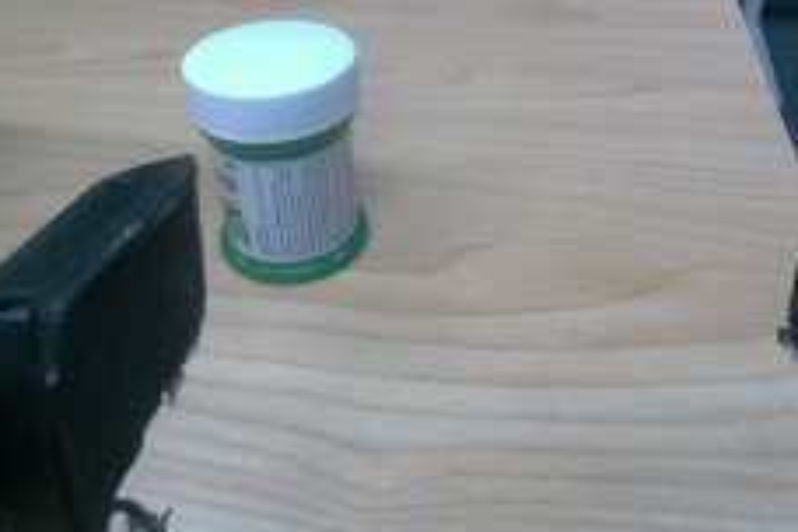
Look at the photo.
<question>Quick one: is the white lid at (x=271, y=75) under 5 cm wide? Write 1 for yes and 0 for no.</question>
<answer>1</answer>
